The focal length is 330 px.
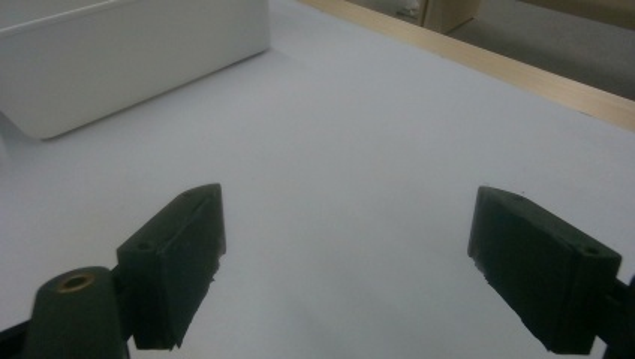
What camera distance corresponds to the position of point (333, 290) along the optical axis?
19.2 cm

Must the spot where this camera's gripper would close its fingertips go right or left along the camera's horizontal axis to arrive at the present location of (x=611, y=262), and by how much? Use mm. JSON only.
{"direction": "right", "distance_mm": 49}

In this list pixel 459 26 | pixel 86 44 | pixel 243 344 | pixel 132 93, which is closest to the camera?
pixel 243 344

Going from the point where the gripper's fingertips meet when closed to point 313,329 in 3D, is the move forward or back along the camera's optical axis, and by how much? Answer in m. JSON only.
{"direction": "forward", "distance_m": 0.065}

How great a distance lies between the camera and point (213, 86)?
1.107 feet

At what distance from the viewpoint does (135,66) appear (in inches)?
11.58

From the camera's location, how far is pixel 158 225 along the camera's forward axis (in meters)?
0.074

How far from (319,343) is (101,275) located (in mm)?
137

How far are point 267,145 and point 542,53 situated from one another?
193.5 cm

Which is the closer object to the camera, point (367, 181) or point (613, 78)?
point (367, 181)

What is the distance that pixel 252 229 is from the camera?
0.222 metres

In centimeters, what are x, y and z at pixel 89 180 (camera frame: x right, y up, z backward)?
(-18.0, -0.1, -25.6)

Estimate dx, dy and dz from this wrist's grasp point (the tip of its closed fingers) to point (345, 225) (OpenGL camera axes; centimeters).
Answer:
(1.0, -2.5, -10.9)

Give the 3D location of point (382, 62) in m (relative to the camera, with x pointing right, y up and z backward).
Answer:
(0.073, 0.130, -0.360)

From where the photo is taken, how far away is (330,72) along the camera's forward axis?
1.142 feet

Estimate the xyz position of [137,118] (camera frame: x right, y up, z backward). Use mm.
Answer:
(-169, 57, -305)

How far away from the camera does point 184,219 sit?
7.6 centimetres

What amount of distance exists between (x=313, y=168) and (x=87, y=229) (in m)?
0.167

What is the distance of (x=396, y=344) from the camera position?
0.170m

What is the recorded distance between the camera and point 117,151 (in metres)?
0.276

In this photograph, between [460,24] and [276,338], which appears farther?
[460,24]

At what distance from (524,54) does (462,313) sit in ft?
6.299

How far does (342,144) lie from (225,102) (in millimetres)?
128

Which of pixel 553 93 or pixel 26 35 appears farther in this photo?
pixel 553 93

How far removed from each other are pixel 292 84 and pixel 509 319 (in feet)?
0.886

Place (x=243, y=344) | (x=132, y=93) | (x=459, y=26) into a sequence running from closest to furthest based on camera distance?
(x=243, y=344)
(x=132, y=93)
(x=459, y=26)

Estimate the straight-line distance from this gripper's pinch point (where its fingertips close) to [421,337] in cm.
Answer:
10.8
